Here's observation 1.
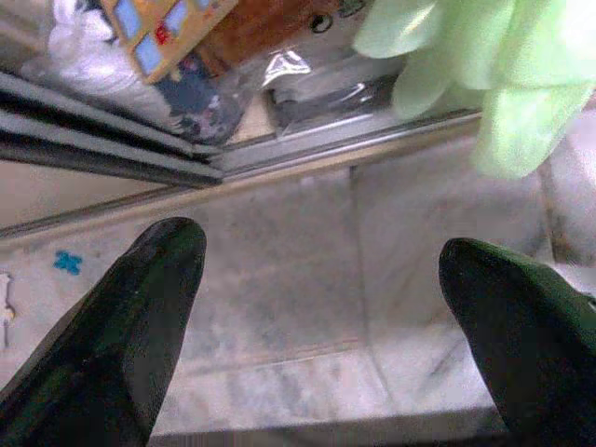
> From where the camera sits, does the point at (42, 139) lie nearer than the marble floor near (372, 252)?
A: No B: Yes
B
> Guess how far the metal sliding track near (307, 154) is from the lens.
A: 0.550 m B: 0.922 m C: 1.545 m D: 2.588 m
A
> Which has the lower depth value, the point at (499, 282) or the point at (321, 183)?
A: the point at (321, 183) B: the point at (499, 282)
B
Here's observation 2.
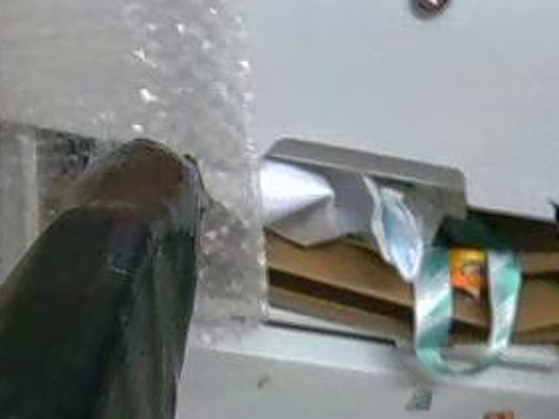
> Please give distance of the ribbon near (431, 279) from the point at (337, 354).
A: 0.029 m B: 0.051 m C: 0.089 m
C
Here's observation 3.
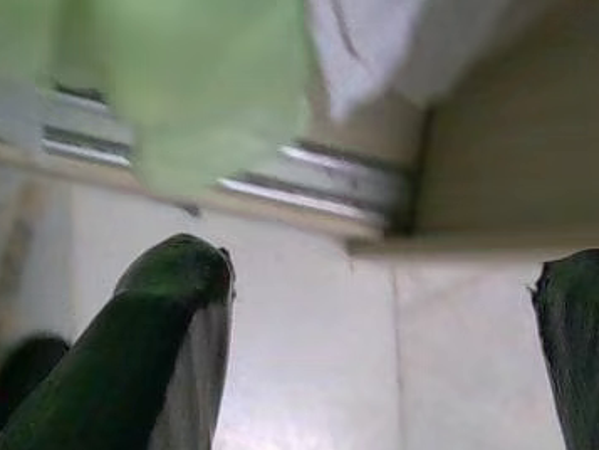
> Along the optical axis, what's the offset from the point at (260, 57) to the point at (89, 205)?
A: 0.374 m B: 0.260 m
A
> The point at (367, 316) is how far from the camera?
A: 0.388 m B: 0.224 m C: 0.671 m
C
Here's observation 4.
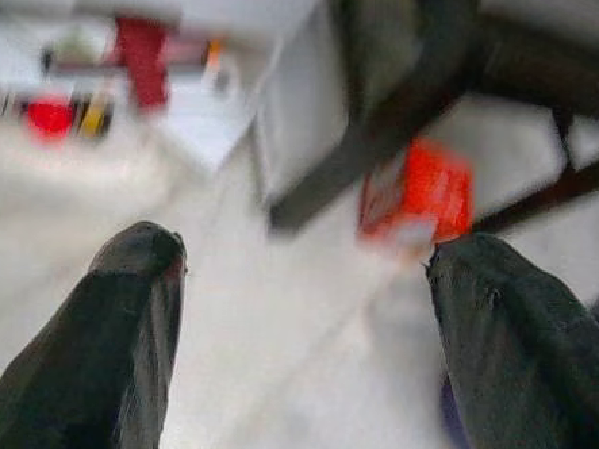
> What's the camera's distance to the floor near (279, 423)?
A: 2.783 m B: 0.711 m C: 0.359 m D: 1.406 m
B
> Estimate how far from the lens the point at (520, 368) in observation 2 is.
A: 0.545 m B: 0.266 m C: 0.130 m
A
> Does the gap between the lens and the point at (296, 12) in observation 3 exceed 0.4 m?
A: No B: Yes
A
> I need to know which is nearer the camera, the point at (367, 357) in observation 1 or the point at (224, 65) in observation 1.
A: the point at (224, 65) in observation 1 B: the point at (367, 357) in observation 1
A
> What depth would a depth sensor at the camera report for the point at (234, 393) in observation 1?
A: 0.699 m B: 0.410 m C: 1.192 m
A
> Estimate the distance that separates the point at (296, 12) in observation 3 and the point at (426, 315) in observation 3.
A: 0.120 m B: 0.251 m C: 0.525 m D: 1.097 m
C
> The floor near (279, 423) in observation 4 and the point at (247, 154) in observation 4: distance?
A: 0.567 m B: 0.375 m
B
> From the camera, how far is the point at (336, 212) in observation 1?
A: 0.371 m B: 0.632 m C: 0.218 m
B
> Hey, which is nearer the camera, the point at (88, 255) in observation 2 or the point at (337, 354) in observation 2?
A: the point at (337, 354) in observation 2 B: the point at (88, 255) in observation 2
B
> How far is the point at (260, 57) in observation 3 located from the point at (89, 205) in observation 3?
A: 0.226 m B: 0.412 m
B
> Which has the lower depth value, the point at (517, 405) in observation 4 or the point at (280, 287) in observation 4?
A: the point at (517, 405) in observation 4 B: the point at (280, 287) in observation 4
A
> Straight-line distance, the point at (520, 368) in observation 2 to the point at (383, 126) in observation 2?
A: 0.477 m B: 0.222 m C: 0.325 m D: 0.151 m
B
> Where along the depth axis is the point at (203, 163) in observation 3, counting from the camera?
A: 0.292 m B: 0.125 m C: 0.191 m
A
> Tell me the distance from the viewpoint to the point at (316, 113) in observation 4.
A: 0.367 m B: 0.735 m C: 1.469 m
B
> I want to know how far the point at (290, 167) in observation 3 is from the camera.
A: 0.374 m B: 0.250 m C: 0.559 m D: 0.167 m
C
